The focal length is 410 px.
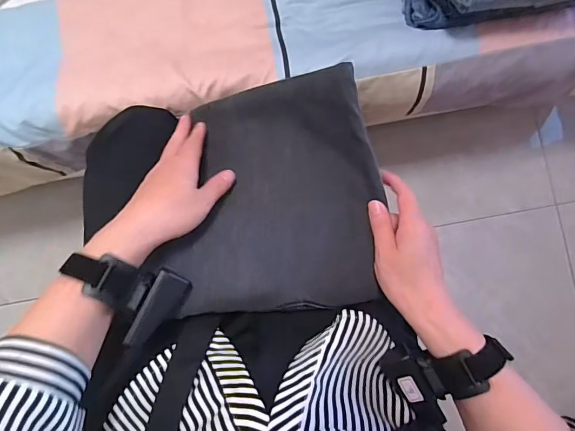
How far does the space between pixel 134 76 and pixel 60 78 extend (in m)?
0.102

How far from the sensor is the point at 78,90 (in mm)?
559

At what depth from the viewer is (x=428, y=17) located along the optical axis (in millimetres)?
614

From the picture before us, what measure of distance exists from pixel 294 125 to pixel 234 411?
11.15 inches

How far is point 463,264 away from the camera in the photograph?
1.069m

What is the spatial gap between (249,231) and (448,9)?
46.3 centimetres

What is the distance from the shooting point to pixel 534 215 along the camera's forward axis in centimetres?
107.5

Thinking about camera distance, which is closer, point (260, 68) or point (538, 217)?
point (260, 68)

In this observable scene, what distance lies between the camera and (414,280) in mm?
374

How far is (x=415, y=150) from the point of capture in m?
1.073

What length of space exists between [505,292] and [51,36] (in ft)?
3.707

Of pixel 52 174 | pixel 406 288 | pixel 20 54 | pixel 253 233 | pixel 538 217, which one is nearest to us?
pixel 406 288

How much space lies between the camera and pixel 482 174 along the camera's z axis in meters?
1.037

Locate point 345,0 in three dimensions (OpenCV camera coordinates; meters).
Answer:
(0.091, -0.341, 0.646)

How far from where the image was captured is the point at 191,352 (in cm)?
38.8

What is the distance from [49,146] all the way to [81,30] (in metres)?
0.180

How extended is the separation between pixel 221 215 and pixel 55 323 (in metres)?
0.183

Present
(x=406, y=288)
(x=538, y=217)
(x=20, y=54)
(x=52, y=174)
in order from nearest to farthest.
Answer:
1. (x=406, y=288)
2. (x=20, y=54)
3. (x=52, y=174)
4. (x=538, y=217)

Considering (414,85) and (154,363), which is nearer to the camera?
(154,363)

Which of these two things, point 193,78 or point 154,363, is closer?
point 154,363

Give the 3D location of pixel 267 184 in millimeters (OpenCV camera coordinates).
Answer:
(-22, -33, 441)

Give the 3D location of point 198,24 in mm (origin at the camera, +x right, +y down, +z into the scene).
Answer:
(-137, -294, 619)

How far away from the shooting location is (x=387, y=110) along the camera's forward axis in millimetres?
717
